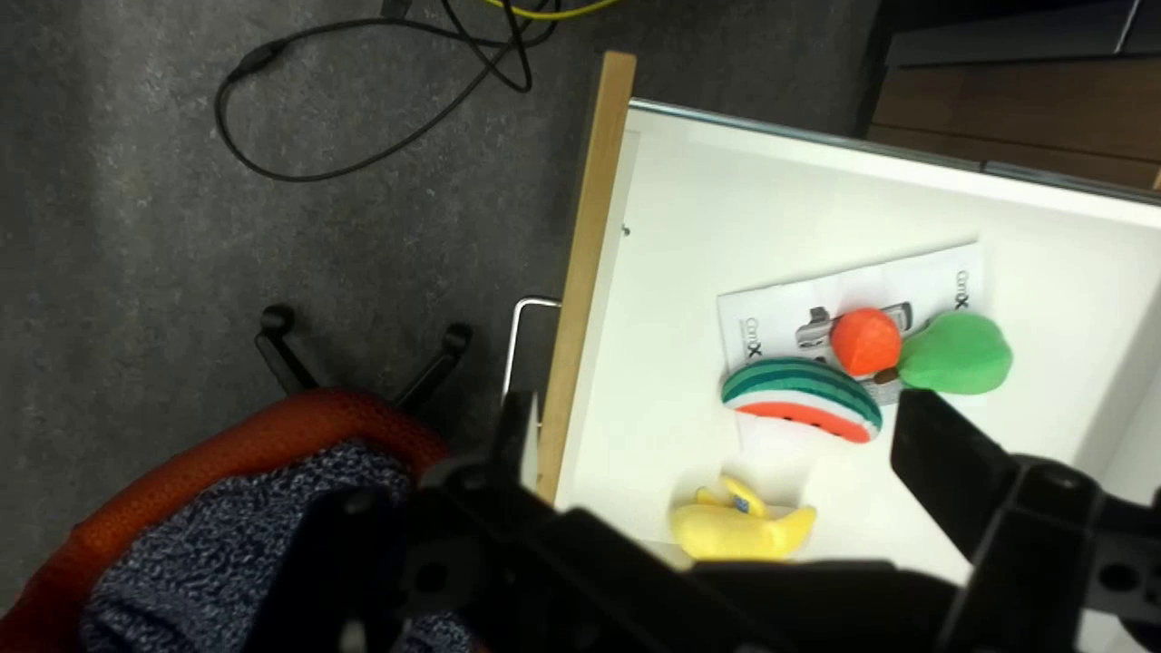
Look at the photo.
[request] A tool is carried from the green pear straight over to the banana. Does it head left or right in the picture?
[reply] Left.
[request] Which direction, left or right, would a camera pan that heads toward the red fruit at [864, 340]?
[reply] Right.
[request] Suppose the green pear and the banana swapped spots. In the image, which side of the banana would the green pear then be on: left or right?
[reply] Left.
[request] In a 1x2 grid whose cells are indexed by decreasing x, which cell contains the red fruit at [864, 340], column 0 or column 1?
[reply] Column 0.
